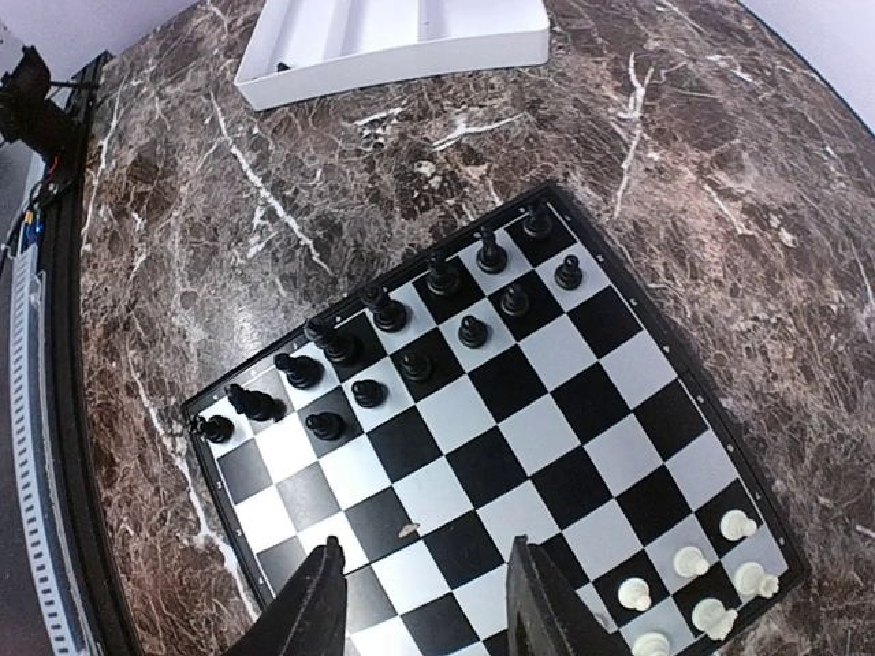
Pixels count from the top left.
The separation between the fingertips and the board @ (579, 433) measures 0.15 m.
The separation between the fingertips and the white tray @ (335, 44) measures 0.43 m.
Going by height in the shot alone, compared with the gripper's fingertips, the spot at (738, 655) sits lower.
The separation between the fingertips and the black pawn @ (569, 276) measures 0.19 m.
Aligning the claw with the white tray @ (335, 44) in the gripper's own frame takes 0.08 m left and 0.16 m up.
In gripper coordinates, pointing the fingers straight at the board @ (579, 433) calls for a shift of 0.08 m right and 0.06 m down.
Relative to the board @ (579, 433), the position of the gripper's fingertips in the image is lower.
